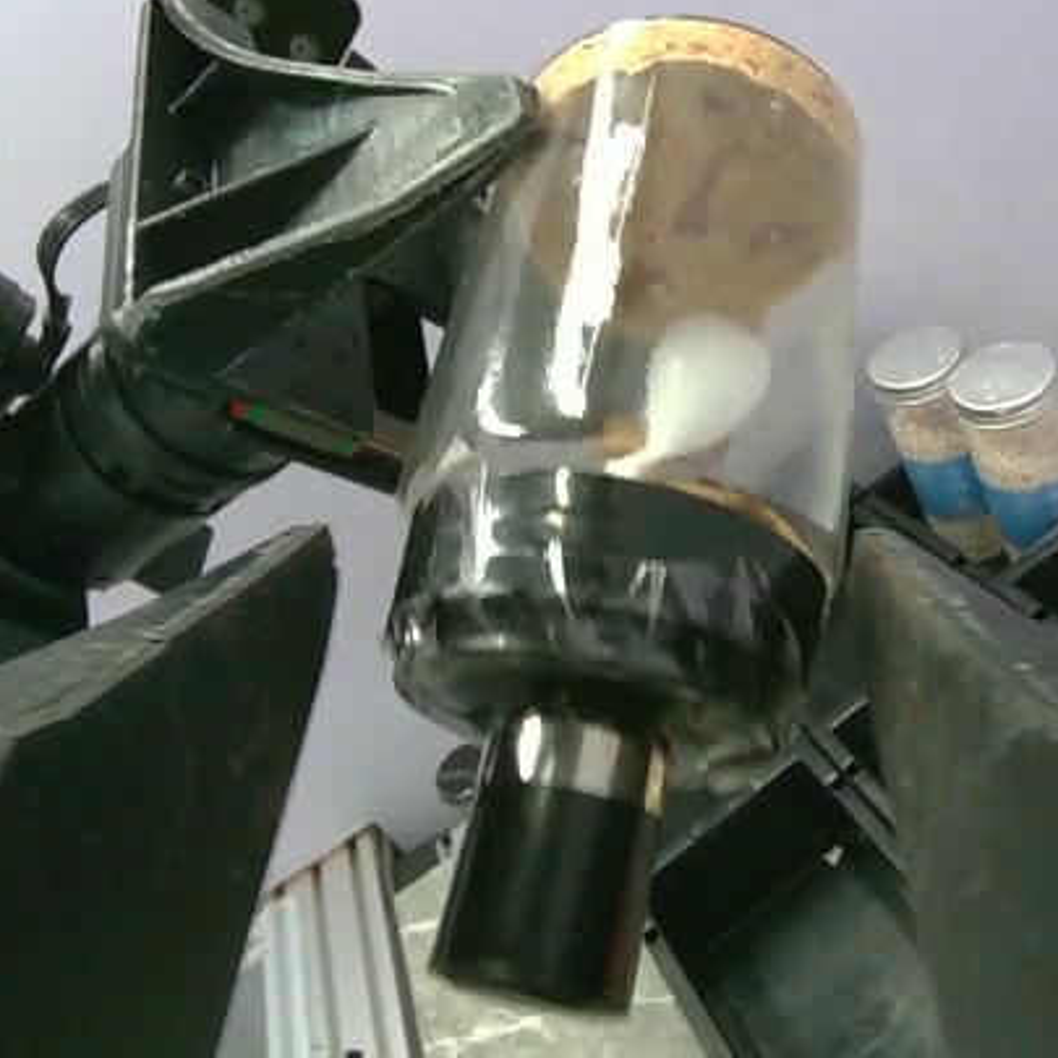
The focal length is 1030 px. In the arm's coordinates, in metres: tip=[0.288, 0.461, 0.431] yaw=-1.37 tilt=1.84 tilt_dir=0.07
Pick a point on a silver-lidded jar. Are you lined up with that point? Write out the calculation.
Silver-lidded jar: at (1012, 398)
Where the gripper would land, going straight down: (587, 554)
Offset right in the image ≈ 0.102 m
Offset up in the image ≈ 0.341 m
Image right, in the arm's axes = (cos(yaw), sin(yaw)) = (cos(-1.37), sin(-1.37)) = (0.199, -0.980)
Image up, in the arm's axes = (-sin(yaw), cos(yaw)) = (0.980, 0.199)
Move = offset right × image right + offset up × image up = 0.102 × (0.199, -0.980) + 0.341 × (0.980, 0.199) = (0.354, -0.032) m
Goal = tip + move = (0.288, 0.461) + (0.354, -0.032) = (0.642, 0.429) m
Distance to move = √(0.354² + (-0.032)²) = 0.355 m
Lined up (within 0.02 m)? 0.355 ≥ 0.02, so no
